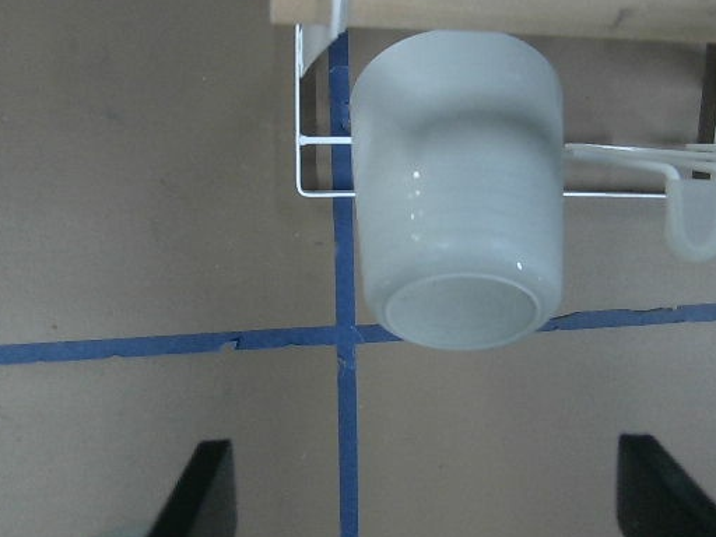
| EE-frame delta to the IKEA cup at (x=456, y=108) | right 1.3 cm; up 8.6 cm; forward 4.1 cm |
